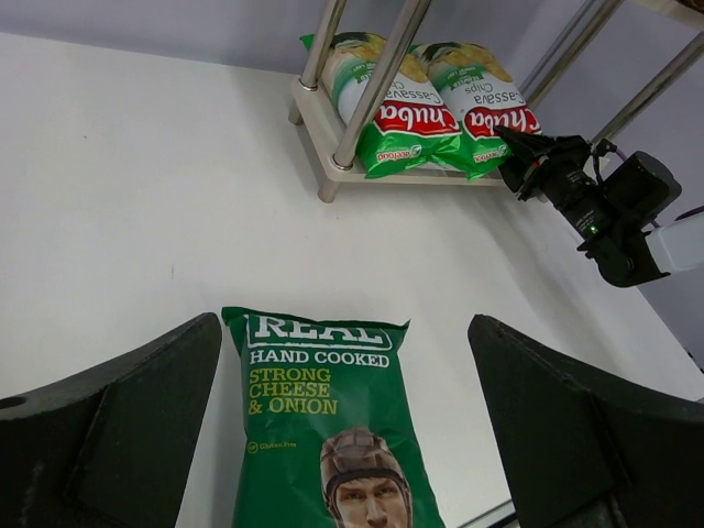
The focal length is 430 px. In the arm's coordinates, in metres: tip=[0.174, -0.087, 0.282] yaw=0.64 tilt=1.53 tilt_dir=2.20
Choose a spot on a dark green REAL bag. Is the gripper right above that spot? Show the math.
Dark green REAL bag: at (333, 461)
Where the gripper would land: (238, 466)
Gap right in the picture ≈ 0.070 m
Gap up in the picture ≈ 0.009 m
Picture right, in the arm's axes = (cos(yaw), sin(yaw)) = (cos(0.64), sin(0.64)) = (0.802, 0.597)
Picture up, in the arm's axes = (-sin(yaw), cos(yaw)) = (-0.597, 0.802)
Move = gap right × picture right + gap up × picture up = 0.070 × (0.802, 0.597) + 0.009 × (-0.597, 0.802) = (0.051, 0.049) m
New position = tip + move = (0.174, -0.087) + (0.051, 0.049) = (0.225, -0.038) m
Length of the move = √(0.051² + 0.049²) = 0.071 m
Lined up (within 0.02 m)? 0.071 ≥ 0.02, so no
